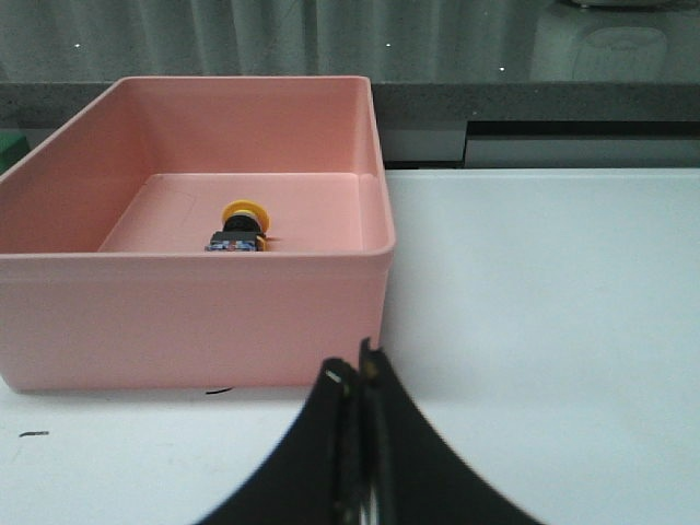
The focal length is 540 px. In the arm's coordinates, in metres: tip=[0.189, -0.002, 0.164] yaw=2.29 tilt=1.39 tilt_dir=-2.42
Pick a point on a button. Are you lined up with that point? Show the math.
Button: pixel (242, 229)
Going straight down, the gripper lands: below the picture
Offset right in the picture ≈ -0.089 m
Offset up in the picture ≈ 0.288 m
Picture right, in the arm's axes = (cos(yaw), sin(yaw)) = (cos(2.29), sin(2.29)) = (-0.659, 0.752)
Picture up, in the arm's axes = (-sin(yaw), cos(yaw)) = (-0.752, -0.659)
Move = offset right × picture right + offset up × picture up = -0.089 × (-0.659, 0.752) + 0.288 × (-0.752, -0.659) = (-0.158, -0.257) m
New position = tip + move = (0.189, -0.002) + (-0.158, -0.257) = (0.031, -0.259) m
Distance to move = √((-0.158)² + (-0.257)²) = 0.302 m
Lined up (within 0.02 m)? 0.302 ≥ 0.02, so no
